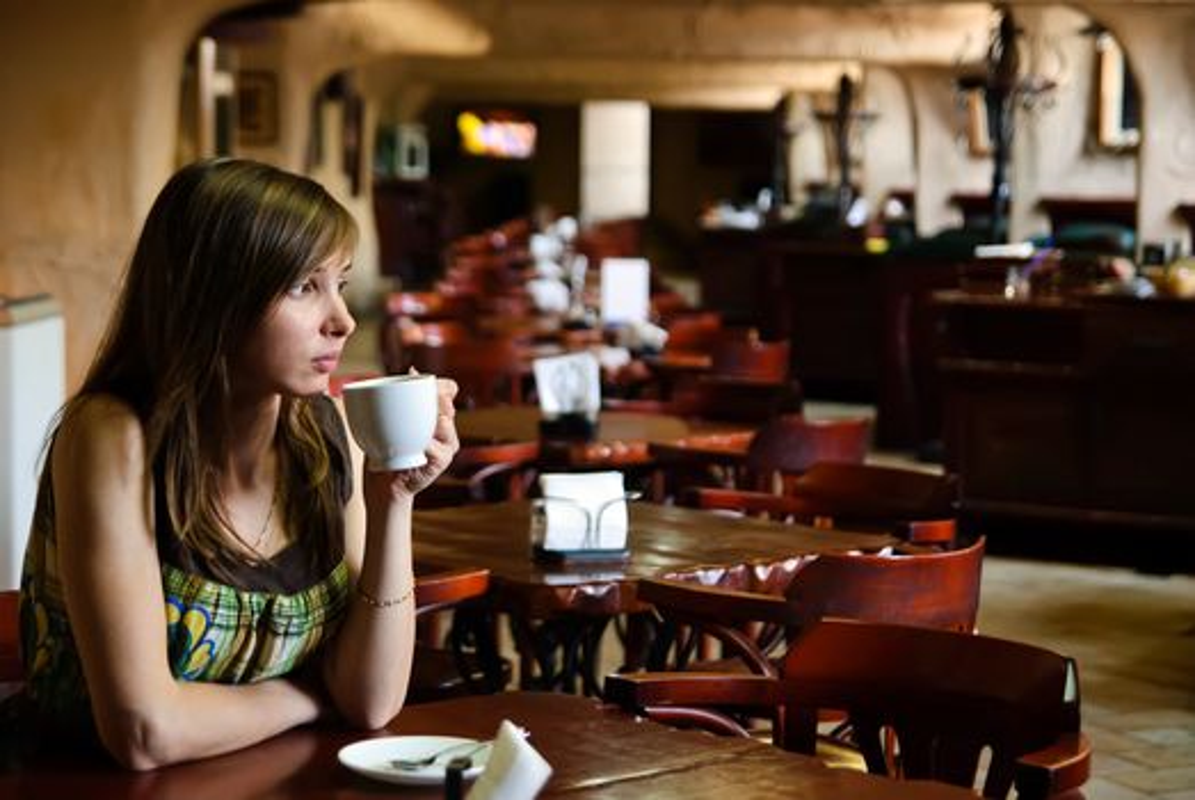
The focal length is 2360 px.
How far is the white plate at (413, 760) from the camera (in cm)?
254.7
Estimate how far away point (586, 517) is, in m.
4.309
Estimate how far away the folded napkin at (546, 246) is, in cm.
1570.3
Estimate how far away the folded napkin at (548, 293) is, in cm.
1192.2
